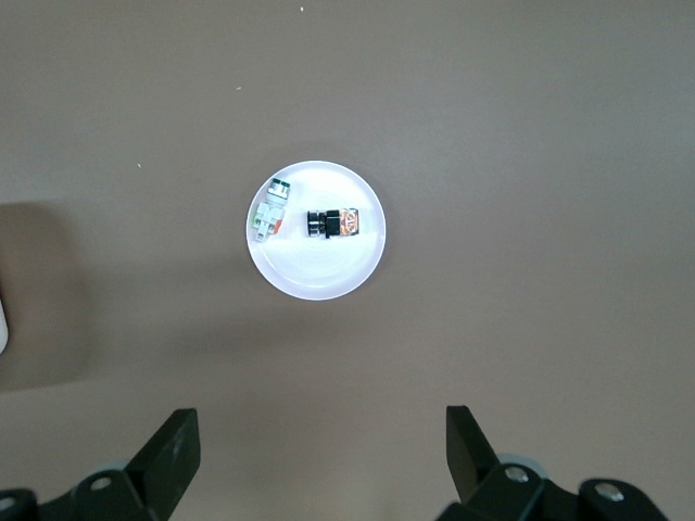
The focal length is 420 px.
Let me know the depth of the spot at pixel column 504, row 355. 0.604 metres
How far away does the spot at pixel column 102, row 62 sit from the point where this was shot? 0.538 metres
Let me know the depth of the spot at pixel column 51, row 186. 0.557 metres
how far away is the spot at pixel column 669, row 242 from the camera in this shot 0.587 metres
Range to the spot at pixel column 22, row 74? 0.537 metres
